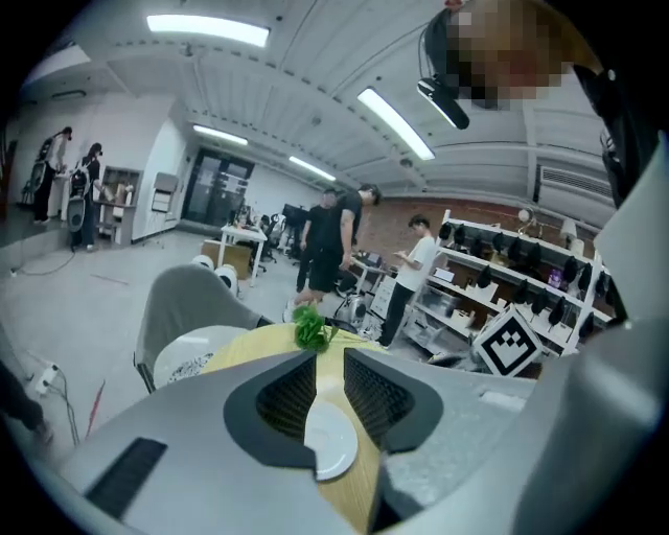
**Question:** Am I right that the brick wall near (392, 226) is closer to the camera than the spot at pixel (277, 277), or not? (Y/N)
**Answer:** N.

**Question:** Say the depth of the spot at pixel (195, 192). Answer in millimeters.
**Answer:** 3948 millimeters.

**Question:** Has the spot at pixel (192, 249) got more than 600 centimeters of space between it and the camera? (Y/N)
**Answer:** N.

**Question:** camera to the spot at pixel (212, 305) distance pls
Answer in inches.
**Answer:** 21.6 inches.

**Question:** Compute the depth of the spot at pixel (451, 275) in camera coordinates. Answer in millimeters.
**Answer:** 2020 millimeters.

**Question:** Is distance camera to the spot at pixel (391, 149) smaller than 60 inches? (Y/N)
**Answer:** N.

